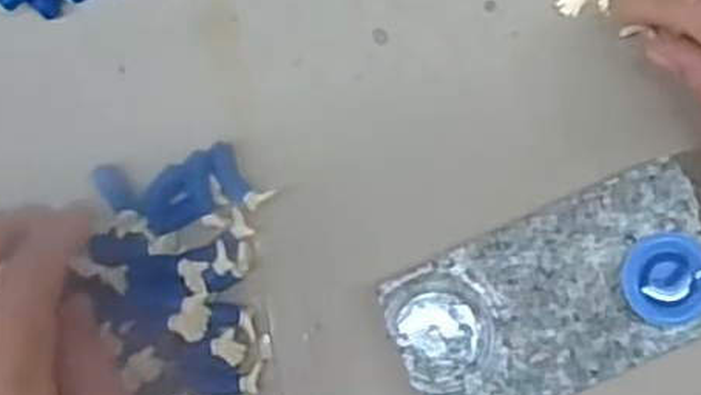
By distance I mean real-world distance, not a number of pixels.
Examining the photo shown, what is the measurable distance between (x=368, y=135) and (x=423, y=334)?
78mm

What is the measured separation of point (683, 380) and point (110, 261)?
0.681 feet

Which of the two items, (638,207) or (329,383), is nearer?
(638,207)

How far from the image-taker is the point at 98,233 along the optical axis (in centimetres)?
35.5

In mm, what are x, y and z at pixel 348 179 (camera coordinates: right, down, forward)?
(0, -7, 351)

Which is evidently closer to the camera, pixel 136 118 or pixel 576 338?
pixel 576 338

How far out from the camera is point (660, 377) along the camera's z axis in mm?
327

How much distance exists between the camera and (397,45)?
0.35 metres

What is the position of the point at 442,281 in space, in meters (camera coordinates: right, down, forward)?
(0.032, 0.029, 0.323)

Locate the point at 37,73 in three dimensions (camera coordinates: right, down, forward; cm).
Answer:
(-11.6, -4.7, 37.1)

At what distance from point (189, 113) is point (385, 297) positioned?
0.10m

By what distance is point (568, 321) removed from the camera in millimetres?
314

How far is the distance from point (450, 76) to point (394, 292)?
0.274 feet

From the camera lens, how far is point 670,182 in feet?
1.02

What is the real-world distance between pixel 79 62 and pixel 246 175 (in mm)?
78

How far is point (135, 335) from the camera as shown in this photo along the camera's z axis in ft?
1.13

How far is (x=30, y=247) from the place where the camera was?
29.1cm

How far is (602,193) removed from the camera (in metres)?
0.32

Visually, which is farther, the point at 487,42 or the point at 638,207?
the point at 487,42

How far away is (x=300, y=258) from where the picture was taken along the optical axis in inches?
13.76
